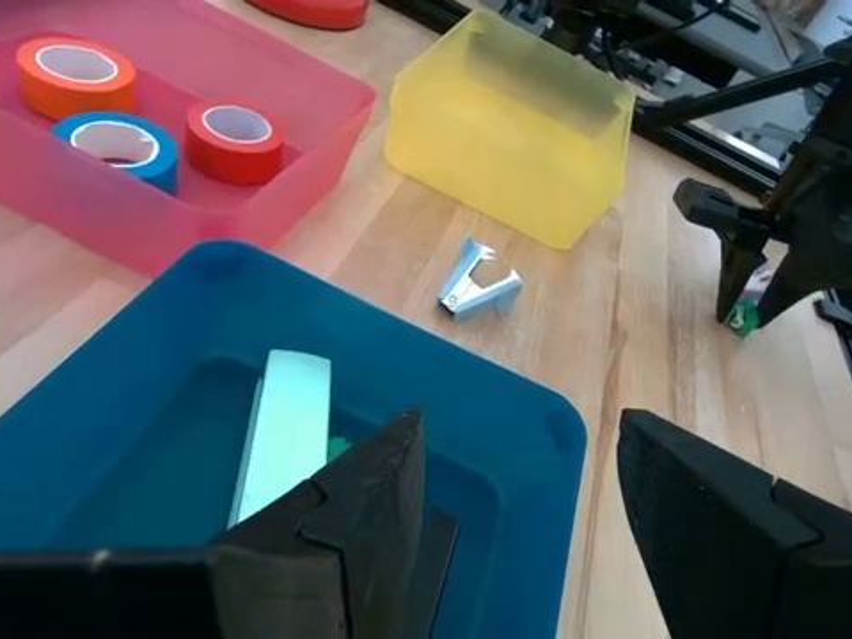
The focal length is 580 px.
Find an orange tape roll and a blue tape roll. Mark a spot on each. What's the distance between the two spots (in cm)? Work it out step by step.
Orange tape roll: pixel (75, 73), depth ≈ 36.7 cm
Blue tape roll: pixel (118, 139), depth ≈ 33.5 cm
Offset across the image ≈ 7.2 cm
Depth offset = 36.7 - 33.5 = 3.2 cm
Straight-line distance = √(offset across the image² + depth offset²) = √(7.2² + 3.2²) = 7.9 cm
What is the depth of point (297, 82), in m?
0.40
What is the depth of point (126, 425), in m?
0.23
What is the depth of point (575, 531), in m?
0.30
